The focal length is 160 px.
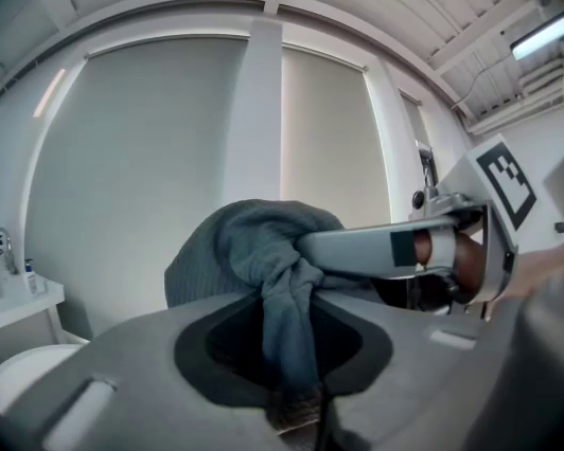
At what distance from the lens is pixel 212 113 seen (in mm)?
665

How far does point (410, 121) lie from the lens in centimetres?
110.5

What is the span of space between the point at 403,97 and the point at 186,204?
2125 mm

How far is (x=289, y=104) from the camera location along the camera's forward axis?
0.775m

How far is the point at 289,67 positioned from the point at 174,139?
89.9cm

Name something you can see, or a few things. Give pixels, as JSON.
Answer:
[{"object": "cloth", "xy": [286, 305]}]

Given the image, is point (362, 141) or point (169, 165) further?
point (362, 141)

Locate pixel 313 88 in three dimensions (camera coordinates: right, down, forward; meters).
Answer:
(0.210, -0.893, 0.821)

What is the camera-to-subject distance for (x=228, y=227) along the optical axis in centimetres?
11.1

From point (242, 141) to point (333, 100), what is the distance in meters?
0.776

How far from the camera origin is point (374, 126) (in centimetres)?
93.3

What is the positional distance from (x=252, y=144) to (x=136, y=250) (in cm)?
69.1

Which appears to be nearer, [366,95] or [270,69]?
[270,69]

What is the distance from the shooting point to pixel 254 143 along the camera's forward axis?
56.3cm

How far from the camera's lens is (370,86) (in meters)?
0.929

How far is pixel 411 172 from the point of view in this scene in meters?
0.765

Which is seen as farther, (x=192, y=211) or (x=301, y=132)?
(x=301, y=132)

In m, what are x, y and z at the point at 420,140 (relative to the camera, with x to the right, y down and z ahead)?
(1.339, -0.788, 1.124)
